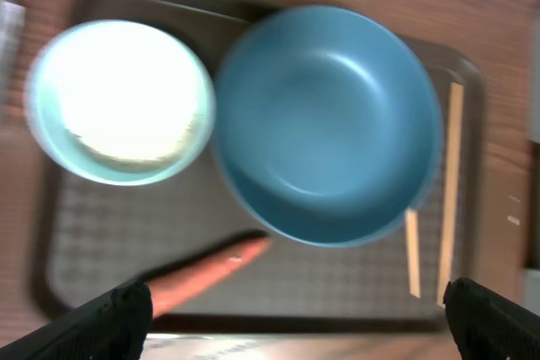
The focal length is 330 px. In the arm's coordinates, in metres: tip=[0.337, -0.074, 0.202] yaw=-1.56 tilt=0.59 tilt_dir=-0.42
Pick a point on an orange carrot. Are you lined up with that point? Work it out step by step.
Orange carrot: at (206, 274)
Going straight down, the gripper lands at: (235, 235)
Gap right in the picture ≈ -0.024 m
Gap up in the picture ≈ -0.029 m
Picture right, in the arm's axes = (cos(yaw), sin(yaw)) = (cos(-1.56), sin(-1.56)) = (0.011, -1.000)
Picture up, in the arm's axes = (-sin(yaw), cos(yaw)) = (1.000, 0.011)
Move = gap right × picture right + gap up × picture up = -0.024 × (0.011, -1.000) + (-0.029) × (1.000, 0.011) = (-0.029, 0.024) m
New position = tip + move = (0.337, -0.074) + (-0.029, 0.024) = (0.308, -0.050) m
Length of the move = √((-0.029)² + 0.024²) = 0.038 m
Lined up (within 0.02 m)? 0.038 ≥ 0.02, so no
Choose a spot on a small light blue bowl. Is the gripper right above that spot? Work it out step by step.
Small light blue bowl: at (121, 101)
Going straight down, the gripper lands at: (235, 235)
Gap right in the picture ≈ -0.096 m
Gap up in the picture ≈ 0.111 m
Picture right, in the arm's axes = (cos(yaw), sin(yaw)) = (cos(-1.56), sin(-1.56)) = (0.011, -1.000)
Picture up, in the arm's axes = (-sin(yaw), cos(yaw)) = (1.000, 0.011)
Move = gap right × picture right + gap up × picture up = -0.096 × (0.011, -1.000) + 0.111 × (1.000, 0.011) = (0.110, 0.097) m
New position = tip + move = (0.337, -0.074) + (0.110, 0.097) = (0.447, 0.023) m
Length of the move = √(0.110² + 0.097²) = 0.147 m
Lined up (within 0.02 m)? 0.147 ≥ 0.02, so no
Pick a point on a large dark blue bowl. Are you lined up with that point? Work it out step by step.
Large dark blue bowl: at (327, 127)
Going straight down, the gripper lands at: (235, 235)
Gap right in the picture ≈ 0.086 m
Gap up in the picture ≈ 0.104 m
Picture right, in the arm's axes = (cos(yaw), sin(yaw)) = (cos(-1.56), sin(-1.56)) = (0.011, -1.000)
Picture up, in the arm's axes = (-sin(yaw), cos(yaw)) = (1.000, 0.011)
Move = gap right × picture right + gap up × picture up = 0.086 × (0.011, -1.000) + 0.104 × (1.000, 0.011) = (0.105, -0.085) m
New position = tip + move = (0.337, -0.074) + (0.105, -0.085) = (0.442, -0.159) m
Length of the move = √(0.105² + (-0.085)²) = 0.135 m
Lined up (within 0.02 m)? 0.135 ≥ 0.02, so no
